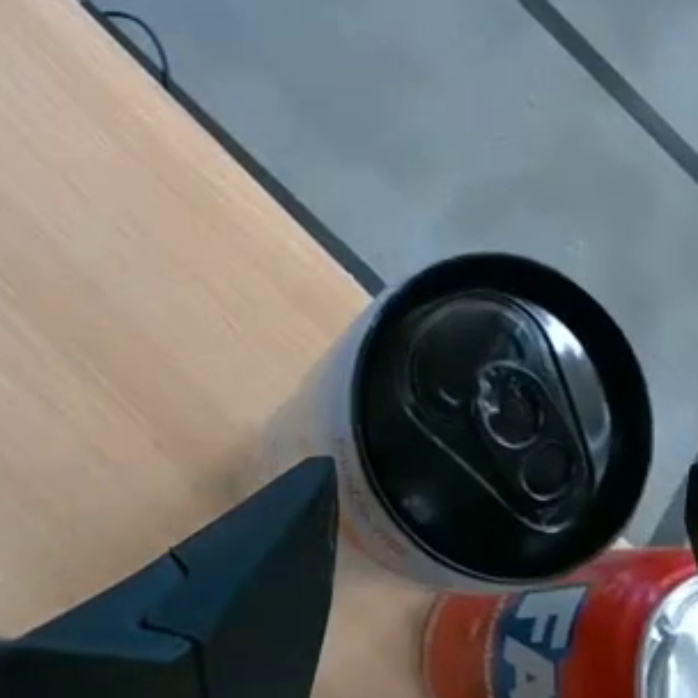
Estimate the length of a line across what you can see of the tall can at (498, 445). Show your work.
Physical size ≈ 5.4 cm
Edges: (358, 318), (607, 545)
Apparent size = √((607 − 358)² + (545 − 318)²) = 337 px
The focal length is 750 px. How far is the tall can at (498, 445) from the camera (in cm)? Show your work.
Depth = focal length × physical size ÷ apparent size = 750 × 5.4 ÷ 337 = 12.0 cm
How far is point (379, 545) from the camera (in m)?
0.120
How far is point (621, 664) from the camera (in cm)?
15.9
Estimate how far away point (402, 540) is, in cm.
11.1
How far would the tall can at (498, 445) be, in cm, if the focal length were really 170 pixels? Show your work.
Depth = focal length × physical size ÷ apparent size = 170 × 5.4 ÷ 337 = 2.7 cm
